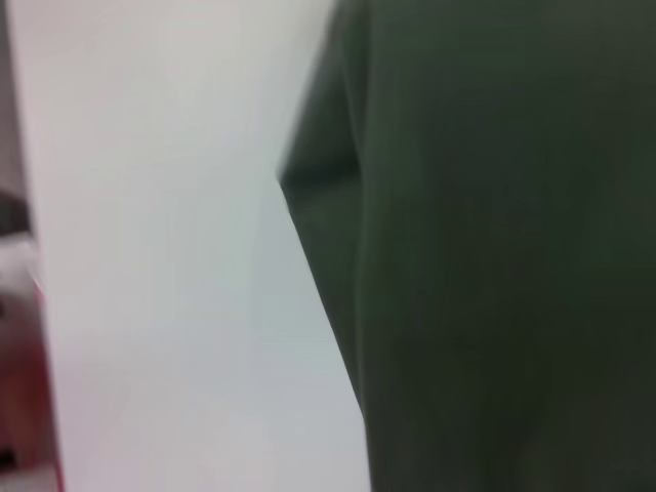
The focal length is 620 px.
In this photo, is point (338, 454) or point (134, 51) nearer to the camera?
point (338, 454)

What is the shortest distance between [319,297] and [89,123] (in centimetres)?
13.4

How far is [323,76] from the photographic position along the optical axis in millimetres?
274

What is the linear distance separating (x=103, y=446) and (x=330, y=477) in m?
0.10

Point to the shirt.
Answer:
(493,255)

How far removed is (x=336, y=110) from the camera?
269 mm

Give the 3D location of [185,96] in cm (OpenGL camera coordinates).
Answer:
(-6.7, 6.9, -28.3)

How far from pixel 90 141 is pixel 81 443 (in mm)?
133

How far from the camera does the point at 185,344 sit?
0.27 metres

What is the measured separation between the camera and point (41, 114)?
0.955 feet

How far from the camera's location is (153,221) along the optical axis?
276mm

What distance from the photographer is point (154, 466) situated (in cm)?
26.2

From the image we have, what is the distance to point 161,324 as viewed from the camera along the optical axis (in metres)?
0.27

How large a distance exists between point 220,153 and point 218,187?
15 millimetres

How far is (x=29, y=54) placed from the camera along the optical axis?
0.30 metres

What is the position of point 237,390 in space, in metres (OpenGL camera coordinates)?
(-0.040, -0.059, -0.260)
